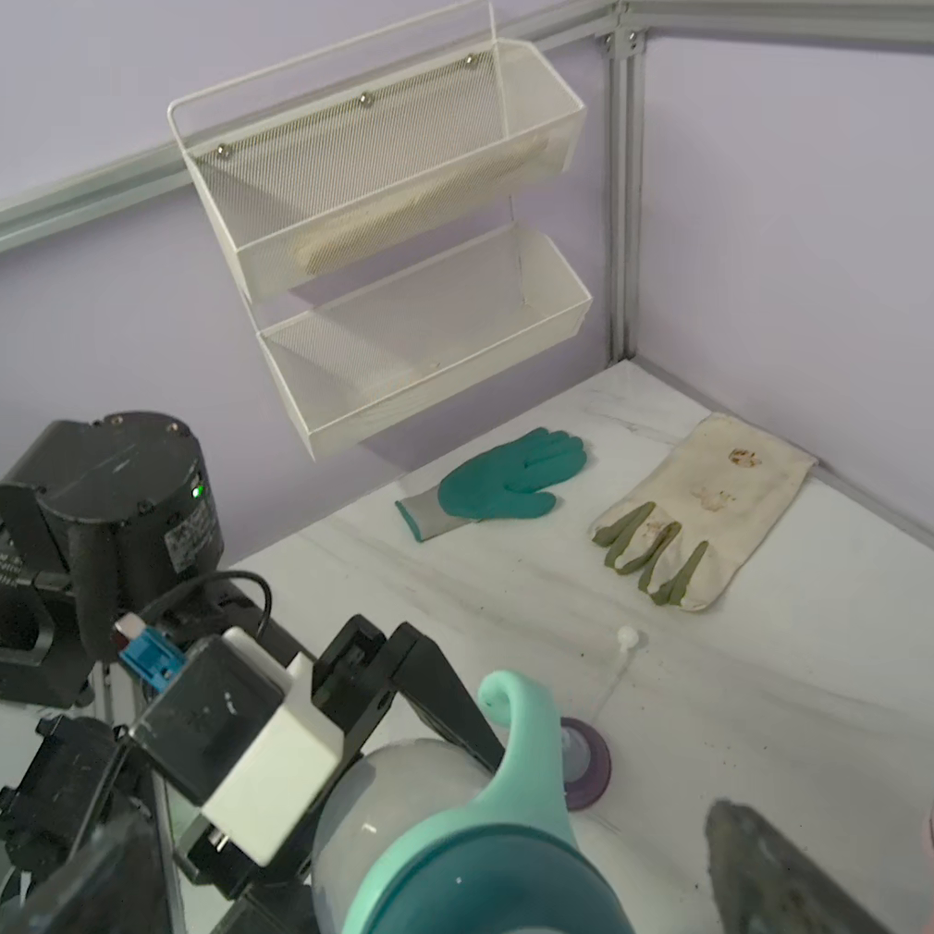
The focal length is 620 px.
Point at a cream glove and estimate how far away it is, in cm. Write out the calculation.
Pixel: (685, 528)
Edges: (656, 470), (756, 547)
Size in the image = √((756 − 656)² + (547 − 470)²) = 126 px
Real size ≈ 12.9 cm
Depth = focal length × real size / size in the image = 620 × 12.9 / 126 = 63.5 cm
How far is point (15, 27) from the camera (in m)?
0.472
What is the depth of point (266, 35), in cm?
54.1
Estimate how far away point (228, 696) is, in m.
0.152
